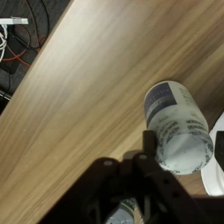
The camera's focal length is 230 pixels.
Input: depth from camera for the purple-labelled white bottle at pixel (174,107)
a. 280 mm
b. 166 mm
Output: b.
Input: Find the true width of the purple-labelled white bottle at pixel (174,107).
a. 36 mm
b. 74 mm
Output: a.
